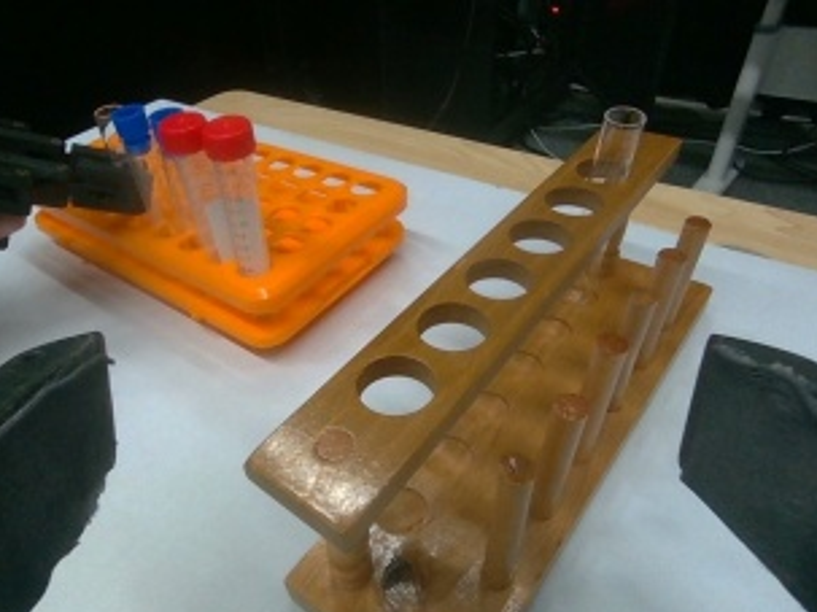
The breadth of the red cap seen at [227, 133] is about 2 centimeters.
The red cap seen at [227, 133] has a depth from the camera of 23 centimeters.
